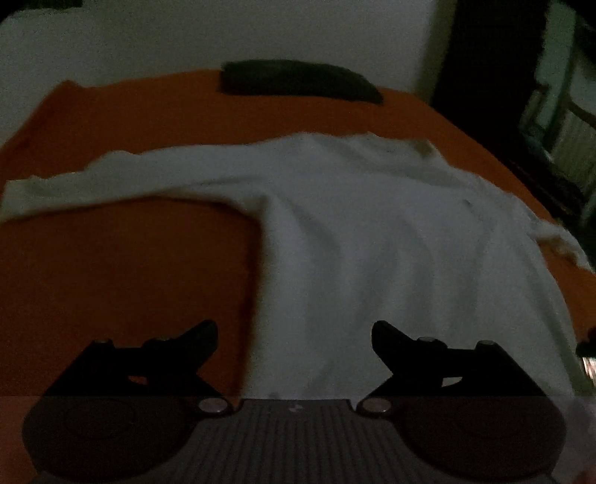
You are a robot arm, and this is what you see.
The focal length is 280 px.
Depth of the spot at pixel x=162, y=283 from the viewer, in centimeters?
22.0

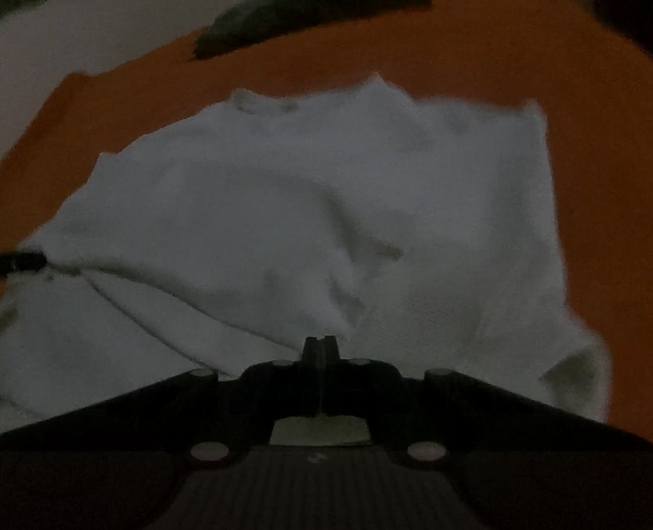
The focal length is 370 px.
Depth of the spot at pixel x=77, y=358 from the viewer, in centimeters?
20.8

